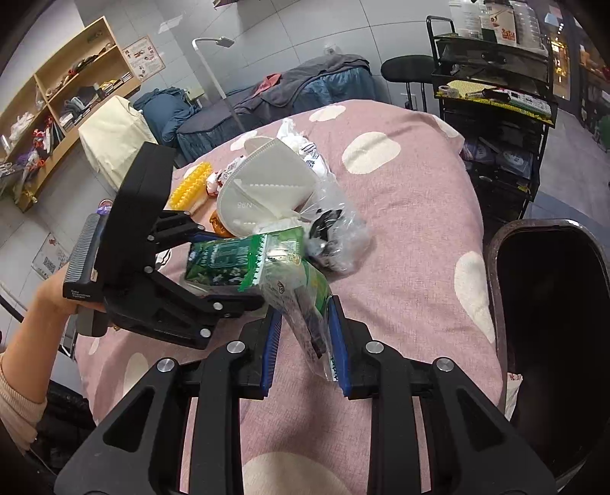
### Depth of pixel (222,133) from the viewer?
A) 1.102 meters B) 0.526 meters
A) 1.102 meters

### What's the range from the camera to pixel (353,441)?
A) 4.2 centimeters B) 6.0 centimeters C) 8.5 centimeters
C) 8.5 centimeters

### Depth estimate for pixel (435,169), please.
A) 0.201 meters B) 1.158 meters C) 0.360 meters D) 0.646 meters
A) 0.201 meters

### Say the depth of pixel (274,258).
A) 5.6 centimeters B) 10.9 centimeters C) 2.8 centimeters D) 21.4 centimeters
B) 10.9 centimeters

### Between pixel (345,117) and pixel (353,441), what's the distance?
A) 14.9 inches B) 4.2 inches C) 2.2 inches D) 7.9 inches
A) 14.9 inches

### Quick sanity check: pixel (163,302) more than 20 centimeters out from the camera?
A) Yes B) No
B) No

